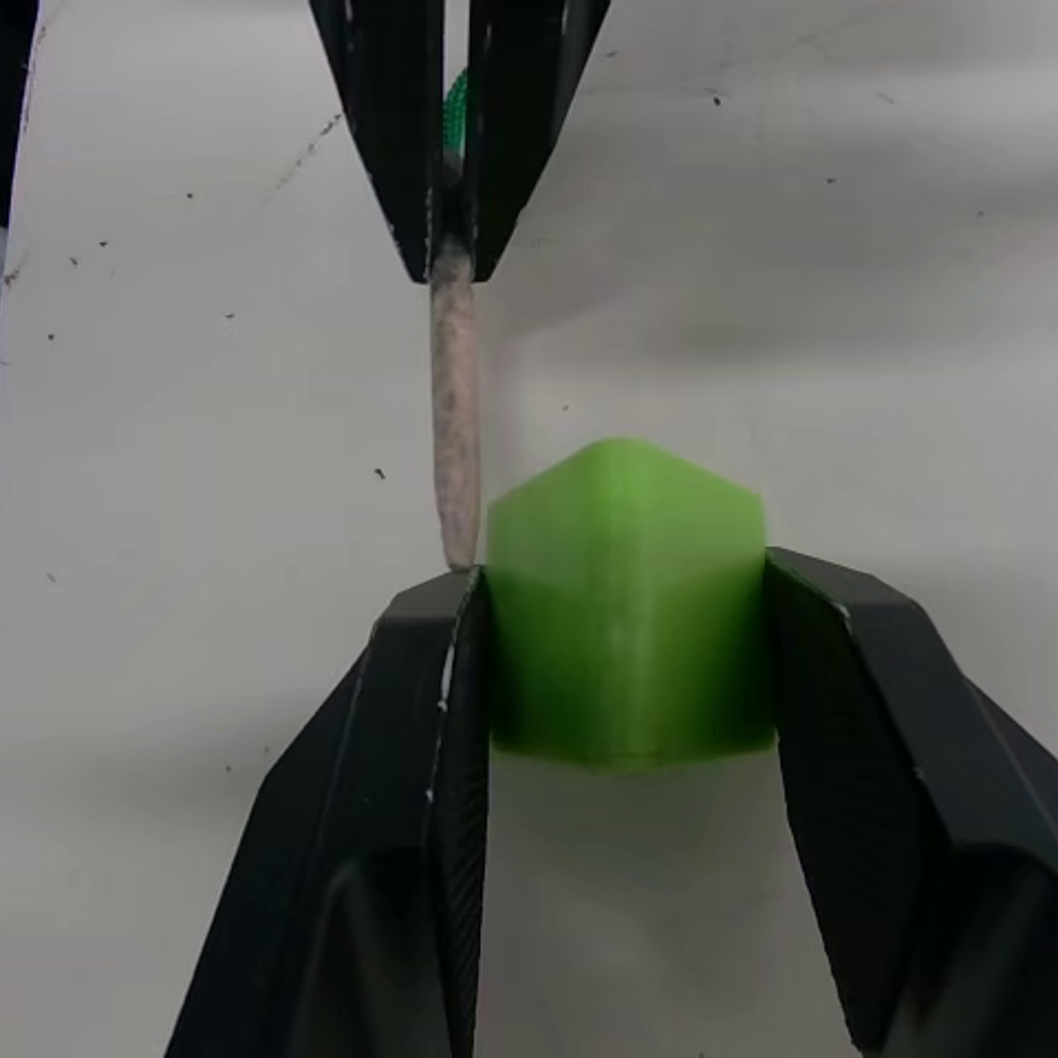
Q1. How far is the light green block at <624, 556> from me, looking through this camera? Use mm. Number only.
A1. 78

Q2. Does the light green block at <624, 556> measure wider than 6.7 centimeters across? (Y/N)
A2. N.

